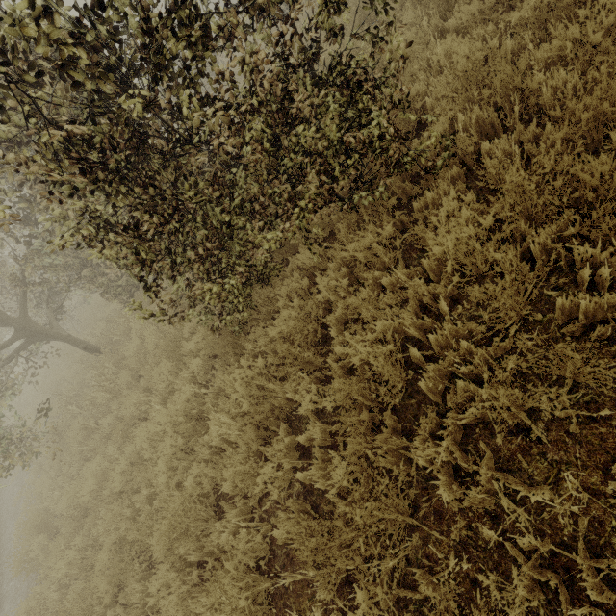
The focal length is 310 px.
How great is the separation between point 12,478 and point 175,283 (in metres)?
15.5

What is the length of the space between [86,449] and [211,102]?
815 centimetres

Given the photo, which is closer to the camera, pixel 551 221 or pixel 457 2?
pixel 551 221

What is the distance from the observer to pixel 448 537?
7.77ft

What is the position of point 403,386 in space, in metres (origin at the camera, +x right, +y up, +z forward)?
(0.97, -0.79, 3.12)

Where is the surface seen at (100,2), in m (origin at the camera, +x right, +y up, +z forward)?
(-1.10, 1.62, 1.63)

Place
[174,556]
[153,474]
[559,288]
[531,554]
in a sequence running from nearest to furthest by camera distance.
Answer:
1. [531,554]
2. [559,288]
3. [174,556]
4. [153,474]

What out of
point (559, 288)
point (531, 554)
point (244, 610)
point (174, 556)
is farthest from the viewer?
point (174, 556)

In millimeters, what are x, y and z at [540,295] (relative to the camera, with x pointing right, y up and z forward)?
(1996, 103, 2645)

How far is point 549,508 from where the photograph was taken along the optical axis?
1.94 m

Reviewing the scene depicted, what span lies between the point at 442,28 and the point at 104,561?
31.6ft

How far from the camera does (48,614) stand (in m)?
5.32

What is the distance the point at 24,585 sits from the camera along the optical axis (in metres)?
7.20

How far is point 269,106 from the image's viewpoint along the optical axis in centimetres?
213

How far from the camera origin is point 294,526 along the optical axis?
115 inches

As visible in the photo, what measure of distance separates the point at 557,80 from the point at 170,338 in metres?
6.85

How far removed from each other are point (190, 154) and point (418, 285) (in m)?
2.54

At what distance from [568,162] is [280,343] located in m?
3.12

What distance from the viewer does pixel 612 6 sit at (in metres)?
2.88

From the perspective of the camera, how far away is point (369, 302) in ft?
12.6

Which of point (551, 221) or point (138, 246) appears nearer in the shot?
point (138, 246)

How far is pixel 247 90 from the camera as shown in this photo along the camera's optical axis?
2.78 m

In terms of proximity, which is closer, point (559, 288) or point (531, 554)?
point (531, 554)
